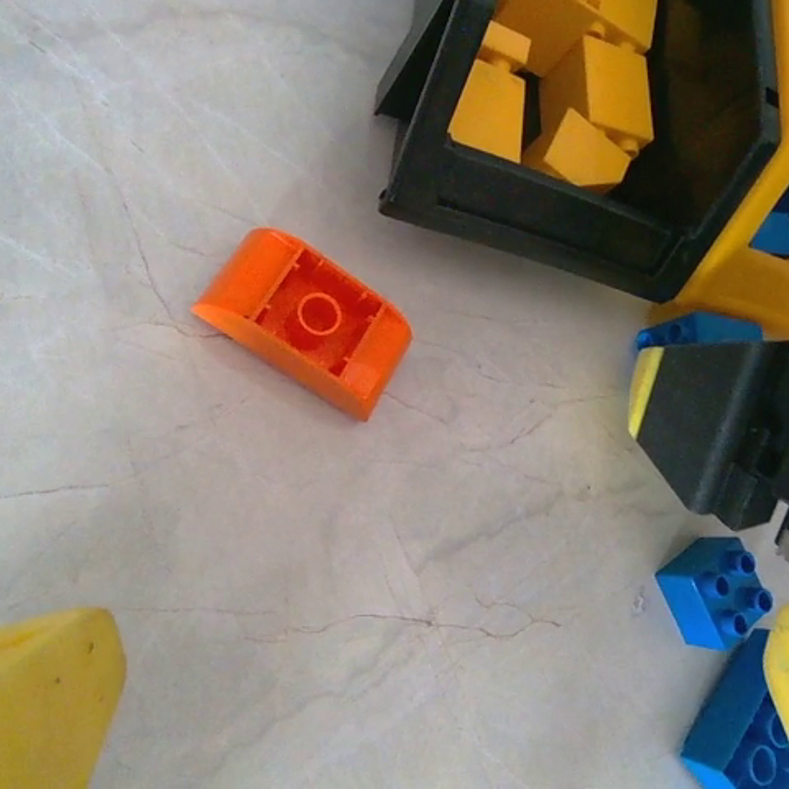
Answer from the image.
With the blue lego located at 715,595 as the reference, is the orange lego located at 280,299 to its left or right in the image?
A) right B) left
Answer:
B) left
Is the orange lego located at 280,299 too wide to fit in the gripper, which opens to 2cm?
A) No B) Yes
Answer:
B) Yes
Is the 2cm finger gap too small to fit the blue lego located at 715,595?
A) Yes B) No
Answer:
A) Yes
